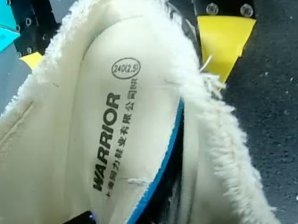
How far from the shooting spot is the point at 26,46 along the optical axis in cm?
8.8

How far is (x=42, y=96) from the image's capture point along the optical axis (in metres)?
0.081

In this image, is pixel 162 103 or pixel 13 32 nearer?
pixel 162 103

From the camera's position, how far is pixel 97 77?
10.0 centimetres

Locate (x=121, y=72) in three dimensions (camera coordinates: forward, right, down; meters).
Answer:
(0.096, -0.014, -0.021)

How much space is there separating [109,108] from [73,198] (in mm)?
54

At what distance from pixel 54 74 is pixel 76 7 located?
40mm

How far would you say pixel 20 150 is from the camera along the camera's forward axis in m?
0.067

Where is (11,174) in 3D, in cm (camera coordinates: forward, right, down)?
(6.1, -5.8, 2.5)

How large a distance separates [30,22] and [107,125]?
7.6cm

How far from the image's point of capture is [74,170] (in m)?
0.093

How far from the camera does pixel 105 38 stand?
0.103m

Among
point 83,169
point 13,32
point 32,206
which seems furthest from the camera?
point 13,32

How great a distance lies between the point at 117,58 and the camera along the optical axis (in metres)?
0.098

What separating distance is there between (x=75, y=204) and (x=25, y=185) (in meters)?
0.033

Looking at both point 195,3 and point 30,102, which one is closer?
point 30,102

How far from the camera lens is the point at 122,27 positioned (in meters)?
0.101

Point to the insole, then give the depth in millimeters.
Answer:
(100, 115), 96 millimeters
